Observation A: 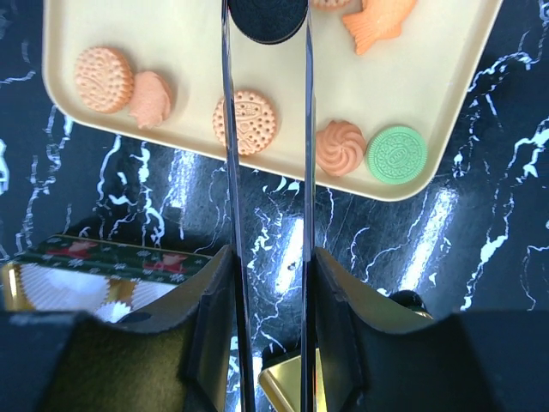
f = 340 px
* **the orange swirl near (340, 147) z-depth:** 25.0 centimeters
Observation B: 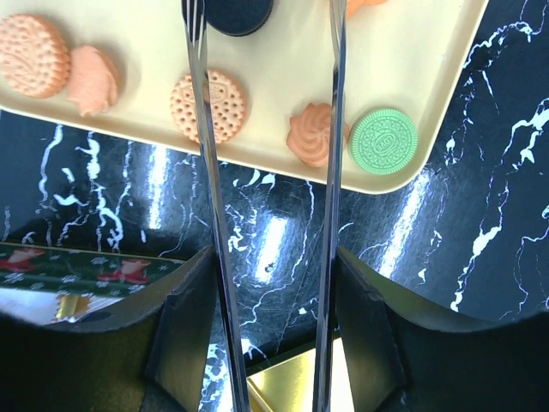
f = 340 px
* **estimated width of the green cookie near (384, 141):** 4.5 centimeters
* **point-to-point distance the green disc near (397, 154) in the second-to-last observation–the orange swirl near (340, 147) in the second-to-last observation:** 4.5 centimeters
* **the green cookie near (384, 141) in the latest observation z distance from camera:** 22.4 centimeters
